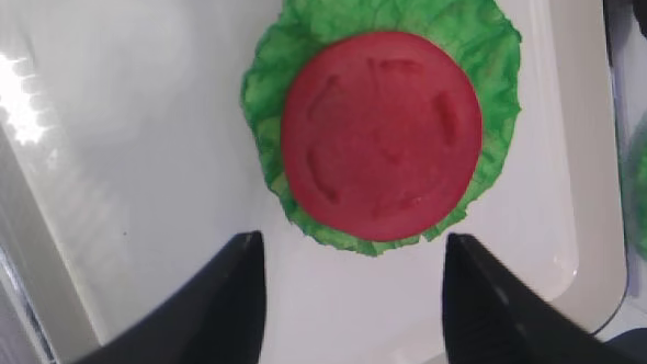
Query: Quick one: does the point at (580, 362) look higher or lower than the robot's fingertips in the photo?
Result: lower
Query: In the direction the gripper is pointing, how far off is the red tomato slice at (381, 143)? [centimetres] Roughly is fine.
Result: 8
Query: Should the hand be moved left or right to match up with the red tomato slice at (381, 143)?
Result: right
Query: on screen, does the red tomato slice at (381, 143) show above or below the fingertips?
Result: above
